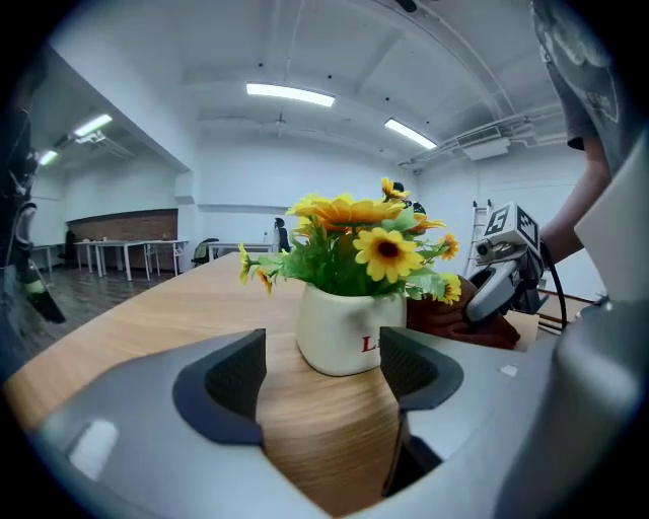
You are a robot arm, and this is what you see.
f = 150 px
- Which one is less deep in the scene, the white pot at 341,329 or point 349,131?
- The white pot at 341,329
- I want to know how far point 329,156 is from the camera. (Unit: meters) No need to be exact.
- 3.07 m
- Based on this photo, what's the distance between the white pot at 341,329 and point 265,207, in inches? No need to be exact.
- 129 in
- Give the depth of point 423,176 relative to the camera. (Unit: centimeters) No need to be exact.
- 374 cm
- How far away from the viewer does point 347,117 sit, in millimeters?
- 2361 mm
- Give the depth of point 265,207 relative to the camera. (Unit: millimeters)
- 2954 mm
